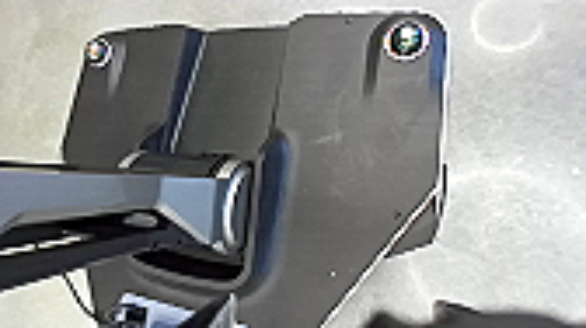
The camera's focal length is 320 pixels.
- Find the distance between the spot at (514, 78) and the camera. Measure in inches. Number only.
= 24.8
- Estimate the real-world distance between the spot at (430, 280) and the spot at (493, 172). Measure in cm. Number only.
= 25.4
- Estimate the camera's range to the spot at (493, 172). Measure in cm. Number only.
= 63.2
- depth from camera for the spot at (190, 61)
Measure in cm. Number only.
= 55.7
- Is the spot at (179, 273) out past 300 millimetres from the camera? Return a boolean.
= true
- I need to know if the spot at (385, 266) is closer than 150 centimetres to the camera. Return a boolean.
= true
